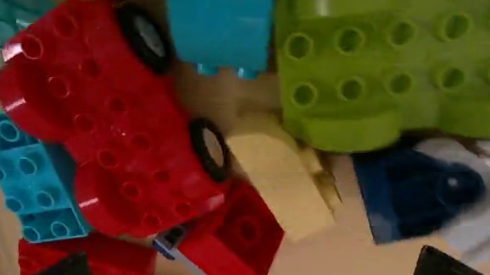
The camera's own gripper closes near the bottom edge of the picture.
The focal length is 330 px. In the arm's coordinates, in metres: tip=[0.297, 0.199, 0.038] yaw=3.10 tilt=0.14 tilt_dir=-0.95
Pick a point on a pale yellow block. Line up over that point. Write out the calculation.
Pale yellow block: pixel (280, 178)
Spot straight below the gripper: (260, 211)
Offset right in the image ≈ 0.007 m
Offset up in the image ≈ 0.014 m
Image right, in the arm's axes = (cos(yaw), sin(yaw)) = (cos(3.10), sin(3.10)) = (-0.999, 0.042)
Image up, in the arm's axes = (-sin(yaw), cos(yaw)) = (-0.042, -0.999)
Move = offset right × image right + offset up × image up = 0.007 × (-0.999, 0.042) + 0.014 × (-0.042, -0.999) = (-0.008, -0.014) m
New position = tip + move = (0.297, 0.199) + (-0.008, -0.014) = (0.289, 0.185) m
Distance to move = √((-0.008)² + (-0.014)²) = 0.016 m
Already lined up (within 0.02 m)? 0.016 < 0.02, so yes
